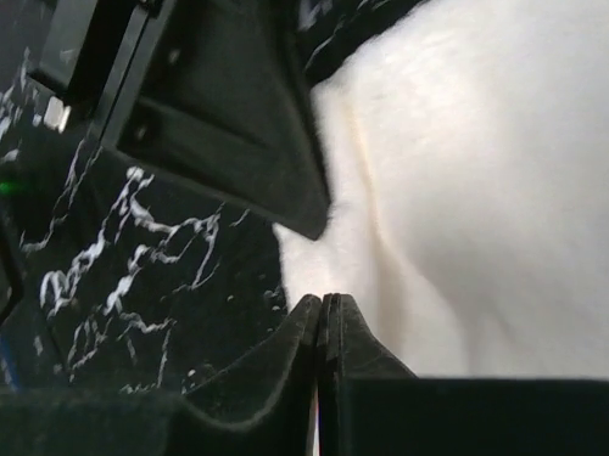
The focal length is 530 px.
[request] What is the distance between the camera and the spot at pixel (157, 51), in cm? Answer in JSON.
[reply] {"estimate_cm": 16.3}
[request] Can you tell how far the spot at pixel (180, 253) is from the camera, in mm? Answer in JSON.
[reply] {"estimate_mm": 284}
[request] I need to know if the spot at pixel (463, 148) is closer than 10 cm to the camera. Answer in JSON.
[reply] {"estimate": false}
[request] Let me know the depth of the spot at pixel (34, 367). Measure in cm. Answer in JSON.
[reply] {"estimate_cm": 39.4}
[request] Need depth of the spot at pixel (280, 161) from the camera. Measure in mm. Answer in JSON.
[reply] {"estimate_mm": 188}
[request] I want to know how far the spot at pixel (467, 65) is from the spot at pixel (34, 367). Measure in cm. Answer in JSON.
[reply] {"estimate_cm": 37.0}
